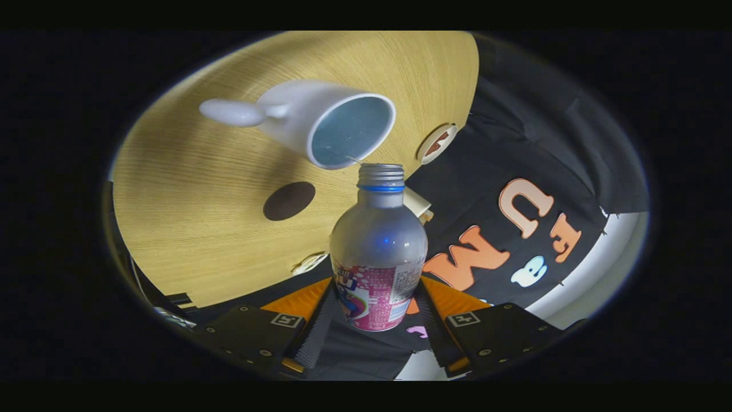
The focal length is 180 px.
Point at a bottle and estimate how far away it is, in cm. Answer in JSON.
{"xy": [378, 252], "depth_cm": 10.0}
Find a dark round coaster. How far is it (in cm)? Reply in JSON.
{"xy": [289, 200], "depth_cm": 28.8}
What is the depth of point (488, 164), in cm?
74.4
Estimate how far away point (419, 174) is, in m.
0.817
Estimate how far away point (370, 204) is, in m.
0.110
